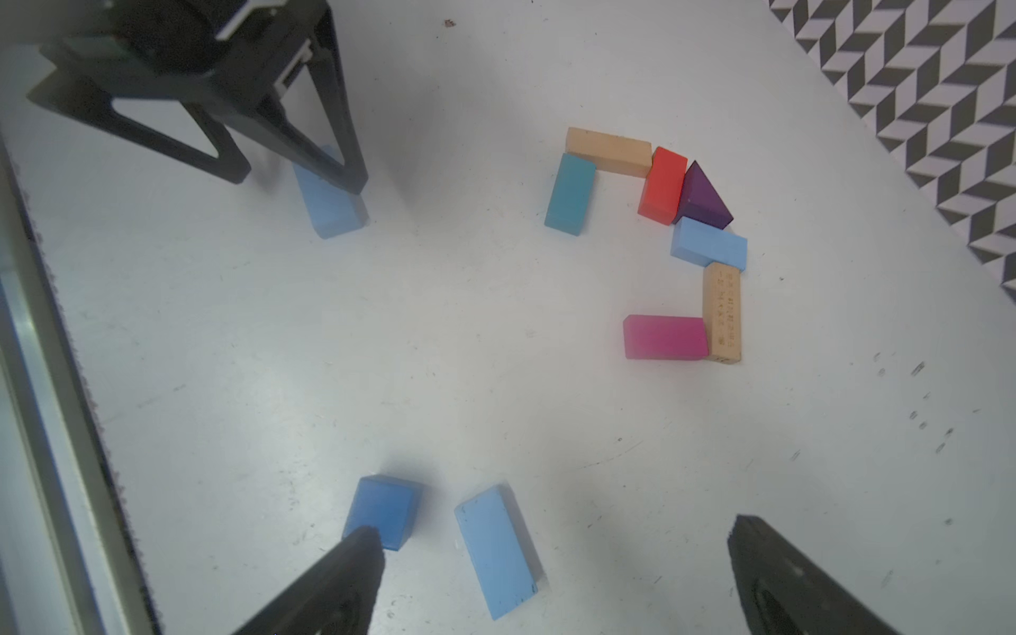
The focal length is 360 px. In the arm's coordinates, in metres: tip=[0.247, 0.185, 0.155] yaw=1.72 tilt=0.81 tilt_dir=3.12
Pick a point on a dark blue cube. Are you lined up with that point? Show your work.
Dark blue cube: at (385, 511)
Where the gripper would land if lowered vertically: (485, 487)
Error right in the image ≈ -0.054 m
Error up in the image ≈ -0.010 m
Image right, in the arm's axes = (cos(yaw), sin(yaw)) = (cos(1.72), sin(1.72)) = (-0.149, 0.989)
Image up, in the arm's axes = (-sin(yaw), cos(yaw)) = (-0.989, -0.149)
Move = error right * image right + error up * image up = -0.054 * (-0.149, 0.989) + (-0.010) * (-0.989, -0.149) = (0.018, -0.052) m
Goal = tip + move = (0.247, 0.185) + (0.018, -0.052) = (0.265, 0.133) m
Length of the move = sqrt(0.018^2 + (-0.052)^2) = 0.055 m
Lined up (within 0.02 m)? 0.055 >= 0.02, so no
